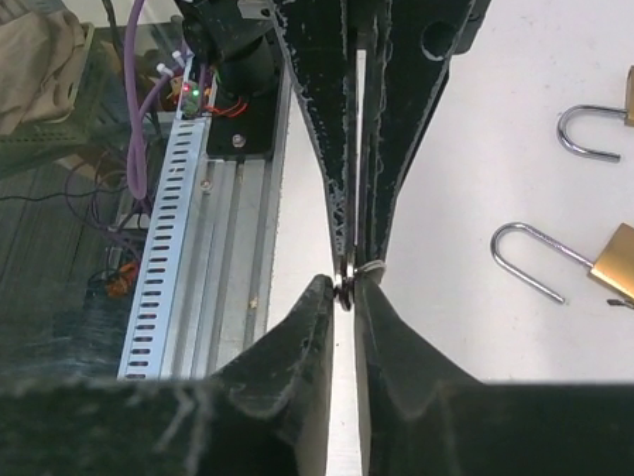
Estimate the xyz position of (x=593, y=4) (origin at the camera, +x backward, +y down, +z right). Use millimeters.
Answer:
(-572, -255, 302)

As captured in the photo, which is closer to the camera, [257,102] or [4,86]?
[257,102]

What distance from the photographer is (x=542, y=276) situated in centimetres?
45.7

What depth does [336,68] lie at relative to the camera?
12.9 centimetres

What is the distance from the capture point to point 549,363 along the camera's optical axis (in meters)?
0.427

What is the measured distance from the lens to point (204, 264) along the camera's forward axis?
1.706 ft

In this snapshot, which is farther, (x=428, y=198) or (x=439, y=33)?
(x=428, y=198)

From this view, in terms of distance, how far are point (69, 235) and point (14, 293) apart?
0.424 ft

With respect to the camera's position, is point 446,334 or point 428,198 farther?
point 428,198

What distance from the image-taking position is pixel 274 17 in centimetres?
12.2

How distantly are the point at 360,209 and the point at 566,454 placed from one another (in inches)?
4.95

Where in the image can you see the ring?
[369,269]

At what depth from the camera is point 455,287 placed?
46.7 centimetres

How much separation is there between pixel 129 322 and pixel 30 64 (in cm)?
59.8

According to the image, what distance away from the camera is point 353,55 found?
130 mm

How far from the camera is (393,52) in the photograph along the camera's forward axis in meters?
0.125

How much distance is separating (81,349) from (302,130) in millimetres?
344

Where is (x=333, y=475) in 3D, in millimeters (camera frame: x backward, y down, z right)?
(-422, 181, 13)
